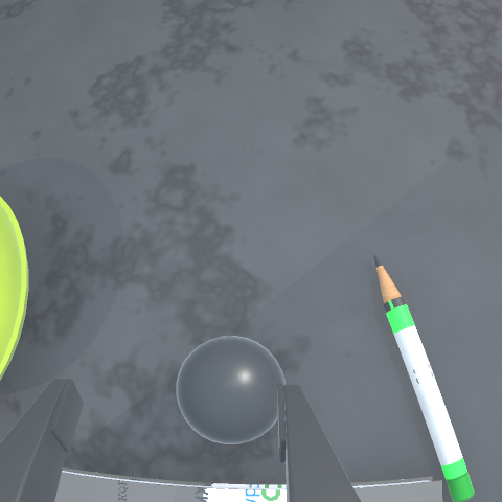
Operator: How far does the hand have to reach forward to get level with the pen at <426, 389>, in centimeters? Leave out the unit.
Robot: 3.0
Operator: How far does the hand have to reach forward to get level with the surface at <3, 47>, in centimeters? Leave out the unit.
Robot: 25.5
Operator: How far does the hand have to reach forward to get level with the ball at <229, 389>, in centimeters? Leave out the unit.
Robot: 1.7
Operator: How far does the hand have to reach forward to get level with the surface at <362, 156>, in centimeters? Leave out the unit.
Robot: 13.6
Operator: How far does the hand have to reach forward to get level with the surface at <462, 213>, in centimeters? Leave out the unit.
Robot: 10.5
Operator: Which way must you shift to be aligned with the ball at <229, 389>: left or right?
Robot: right
